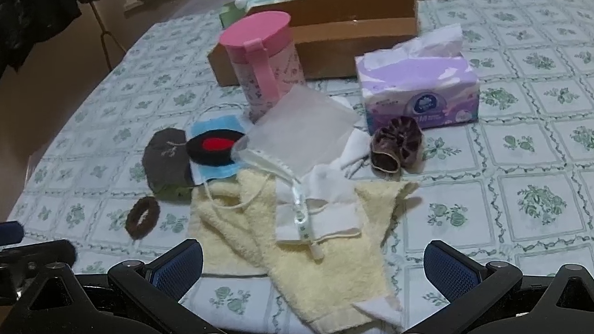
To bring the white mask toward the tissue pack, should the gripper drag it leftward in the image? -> no
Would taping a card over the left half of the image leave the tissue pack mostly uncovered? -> yes
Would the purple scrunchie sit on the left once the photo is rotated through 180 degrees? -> yes
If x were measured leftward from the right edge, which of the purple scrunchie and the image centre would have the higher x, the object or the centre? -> the centre
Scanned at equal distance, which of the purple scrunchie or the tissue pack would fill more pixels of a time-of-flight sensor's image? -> the tissue pack
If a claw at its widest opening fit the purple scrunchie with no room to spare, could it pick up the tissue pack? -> no
